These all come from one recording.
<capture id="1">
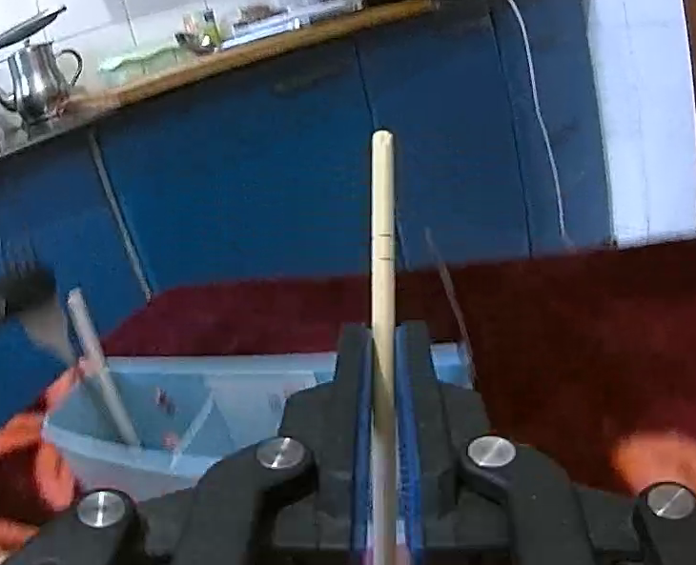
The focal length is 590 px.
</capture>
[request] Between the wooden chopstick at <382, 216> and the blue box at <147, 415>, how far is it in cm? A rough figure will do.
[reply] 21 cm
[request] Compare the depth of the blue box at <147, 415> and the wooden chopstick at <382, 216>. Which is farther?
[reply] the blue box
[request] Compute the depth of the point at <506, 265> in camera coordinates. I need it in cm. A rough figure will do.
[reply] 49 cm
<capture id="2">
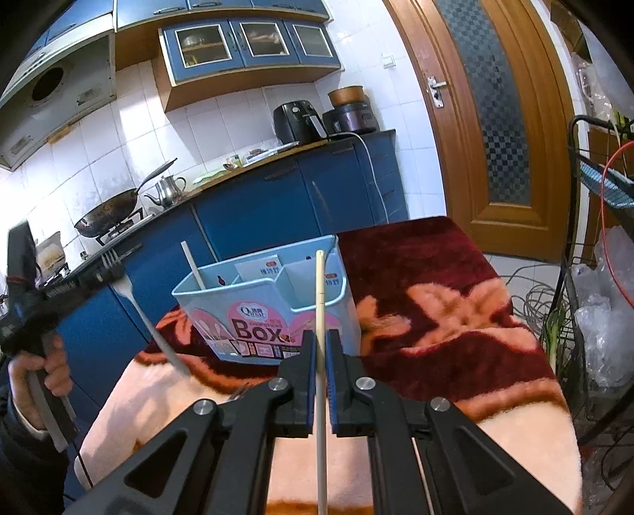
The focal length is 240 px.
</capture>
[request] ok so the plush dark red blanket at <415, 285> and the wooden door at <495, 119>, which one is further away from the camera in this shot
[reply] the wooden door
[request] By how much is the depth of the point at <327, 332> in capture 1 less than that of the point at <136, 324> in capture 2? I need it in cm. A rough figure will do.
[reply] 17 cm
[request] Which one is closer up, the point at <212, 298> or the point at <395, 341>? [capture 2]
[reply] the point at <212, 298>
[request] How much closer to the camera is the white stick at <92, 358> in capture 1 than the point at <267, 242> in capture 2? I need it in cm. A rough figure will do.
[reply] 64 cm
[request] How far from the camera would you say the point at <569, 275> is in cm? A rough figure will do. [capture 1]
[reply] 45 cm
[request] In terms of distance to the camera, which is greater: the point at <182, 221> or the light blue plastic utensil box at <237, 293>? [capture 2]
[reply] the point at <182, 221>
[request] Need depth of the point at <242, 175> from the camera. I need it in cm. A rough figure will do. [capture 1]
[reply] 87 cm
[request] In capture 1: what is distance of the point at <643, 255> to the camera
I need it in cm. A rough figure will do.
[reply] 44 cm
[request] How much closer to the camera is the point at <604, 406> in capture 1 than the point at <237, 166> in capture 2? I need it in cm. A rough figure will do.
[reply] 74 cm
